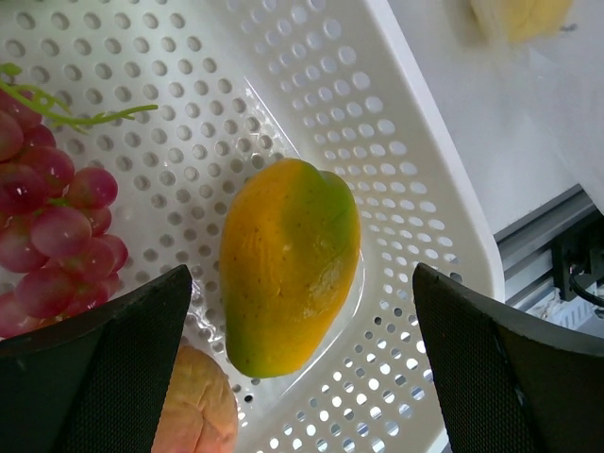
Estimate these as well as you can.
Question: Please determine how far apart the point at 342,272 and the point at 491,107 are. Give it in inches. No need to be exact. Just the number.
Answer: 8

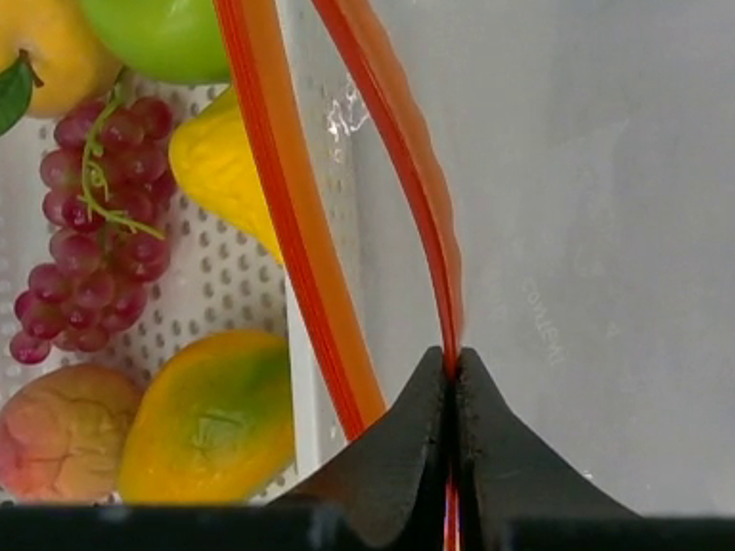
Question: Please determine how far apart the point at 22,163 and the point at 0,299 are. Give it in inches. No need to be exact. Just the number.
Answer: 3

